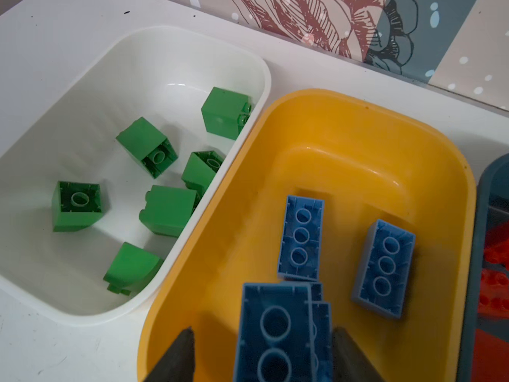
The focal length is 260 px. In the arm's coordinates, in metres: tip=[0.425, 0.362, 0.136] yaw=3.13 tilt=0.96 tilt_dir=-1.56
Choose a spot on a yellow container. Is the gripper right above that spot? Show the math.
Yellow container: at (335, 99)
Where the gripper would land: (262, 340)
Error right in the image ≈ 0.061 m
Error up in the image ≈ 0.167 m
Image right, in the arm's axes = (cos(yaw), sin(yaw)) = (cos(3.13), sin(3.13)) = (-1.000, 0.012)
Image up, in the arm's axes = (-sin(yaw), cos(yaw)) = (-0.012, -1.000)
Move = error right * image right + error up * image up = 0.061 * (-1.000, 0.012) + 0.167 * (-0.012, -1.000) = (-0.063, -0.166) m
Target = tip + move = (0.425, 0.362) + (-0.063, -0.166) = (0.362, 0.196) m
Distance to move = sqrt((-0.063)^2 + (-0.166)^2) = 0.178 m
Lined up (within 0.02 m)? 0.178 >= 0.02, so no
